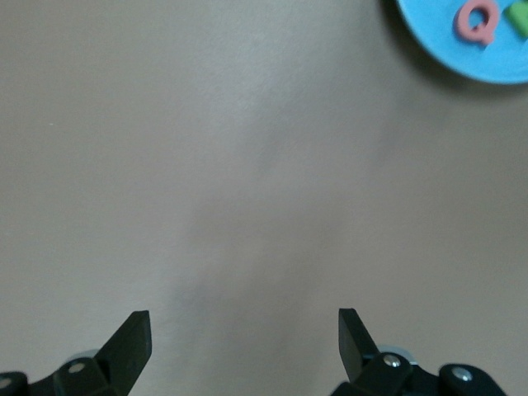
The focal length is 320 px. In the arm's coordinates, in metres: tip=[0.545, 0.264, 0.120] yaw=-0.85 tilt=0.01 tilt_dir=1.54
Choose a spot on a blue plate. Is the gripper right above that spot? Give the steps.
Blue plate: at (499, 62)
Going straight down, the gripper lands at: (253, 250)
Error right in the picture: about 0.211 m
Error up in the picture: about 0.160 m
Picture right, in the arm's axes = (cos(yaw), sin(yaw)) = (cos(-0.85), sin(-0.85)) = (0.660, -0.751)
Picture up, in the arm's axes = (-sin(yaw), cos(yaw)) = (0.751, 0.660)
Move = error right * picture right + error up * picture up = 0.211 * (0.660, -0.751) + 0.160 * (0.751, 0.660) = (0.259, -0.053) m
Target = tip + move = (0.545, 0.264) + (0.259, -0.053) = (0.804, 0.211) m
Distance to move = sqrt(0.259^2 + (-0.053)^2) = 0.264 m
Lined up (within 0.02 m)? 0.264 >= 0.02, so no
